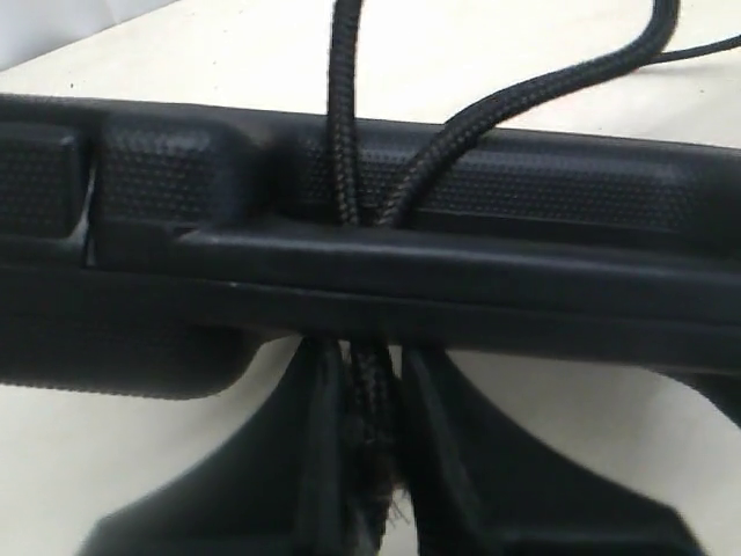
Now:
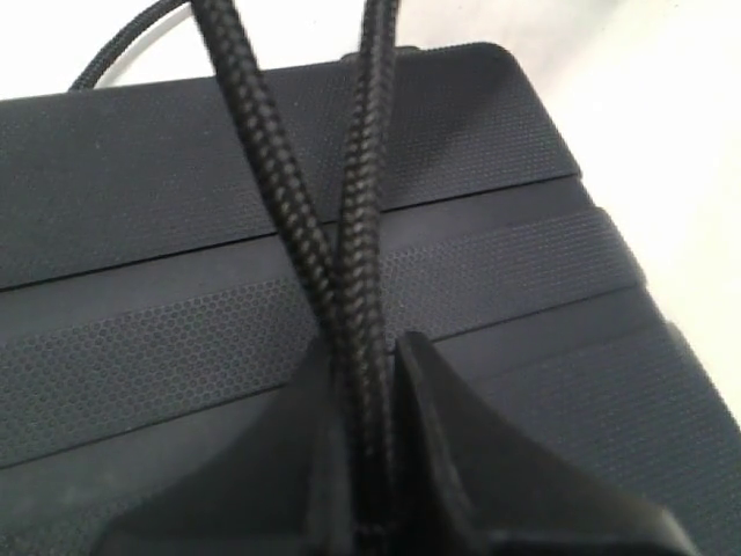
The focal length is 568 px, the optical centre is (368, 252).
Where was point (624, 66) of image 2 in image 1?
out of view
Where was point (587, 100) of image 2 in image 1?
out of view
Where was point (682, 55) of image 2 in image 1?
out of view
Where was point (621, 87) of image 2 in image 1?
out of view
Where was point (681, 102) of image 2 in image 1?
out of view
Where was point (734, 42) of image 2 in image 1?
out of view
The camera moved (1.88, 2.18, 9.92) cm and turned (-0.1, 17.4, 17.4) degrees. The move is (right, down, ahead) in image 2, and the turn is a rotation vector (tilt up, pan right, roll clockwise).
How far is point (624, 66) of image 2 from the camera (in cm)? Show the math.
Match in image 1: out of view, so can't triangulate
Depth by eye ≈ 27.7 cm
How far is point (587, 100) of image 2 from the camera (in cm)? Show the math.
Match in image 1: out of view, so can't triangulate
Depth by eye ≈ 26.4 cm
